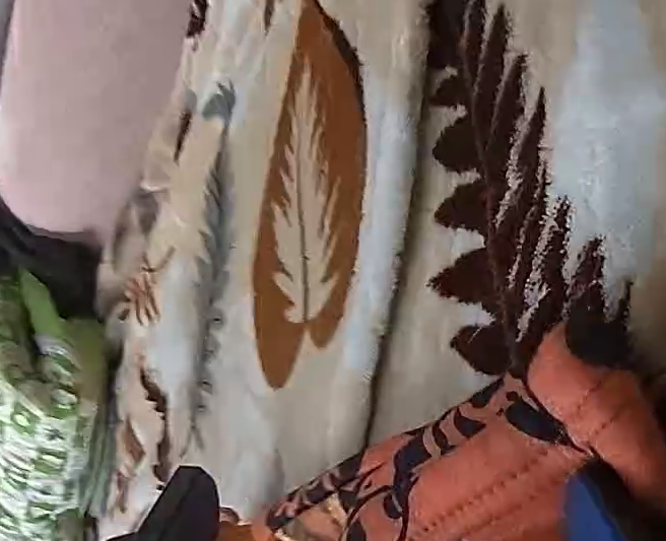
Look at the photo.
Compute the depth of the surface at <312, 37> in camera coordinates. Reply in plain English. Close to 28.3 centimeters.
Which is closer: the surface at <279, 536>, the surface at <588, 13>? Reply in plain English. The surface at <588, 13> is nearer.
What's the camera depth reading for the surface at <43, 537>? Reply in plain English. Approximately 68.0 centimeters.
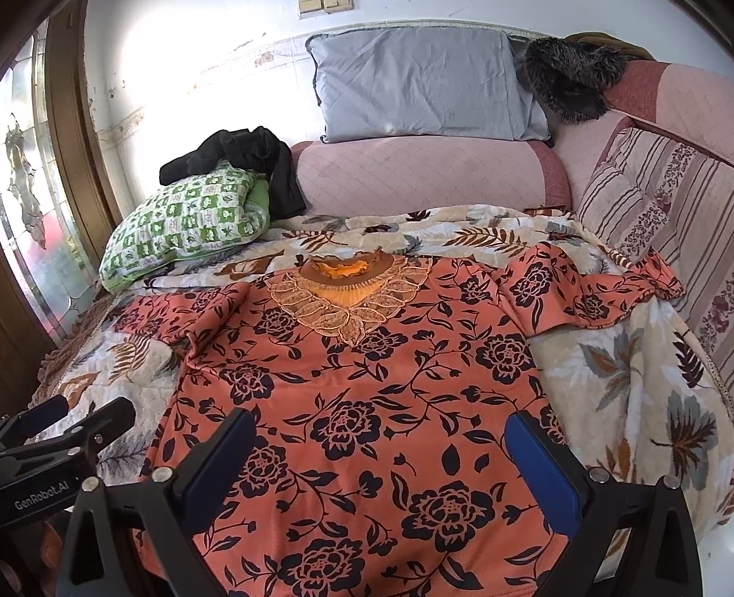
Compute the depth of the surface at <219, 387> in camera coordinates. Reply in plain English. Close to 34.9 centimeters.
Which is closer: the surface at <406, 74>, the surface at <402, 360>? Reply in plain English. The surface at <402, 360> is nearer.
What's the camera depth reading for the surface at <419, 317>? Reply in plain English. Approximately 42.2 centimeters.
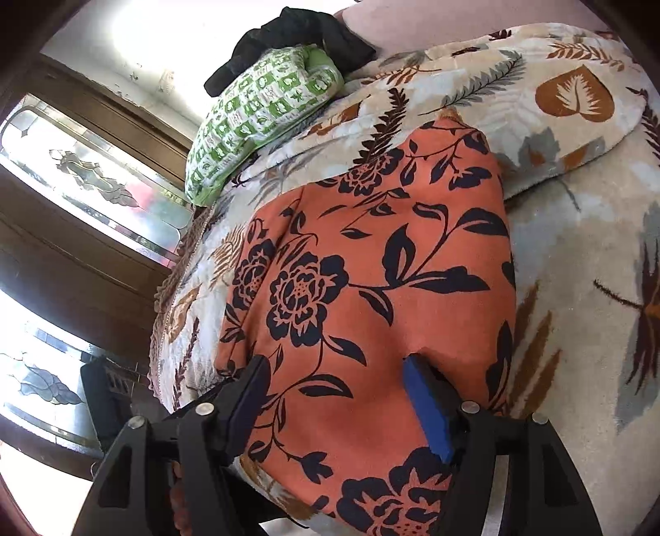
Compute the depth of the surface at <298, 259> in camera coordinates. Reply in plain English. Close to 19.4 centimeters.
Which is closer: the surface at <420, 452>, the surface at <370, 409>? Reply in plain English. The surface at <420, 452> is nearer.
What's the camera depth reading for the surface at <453, 161>? Reply in plain English. Approximately 13.9 centimeters.
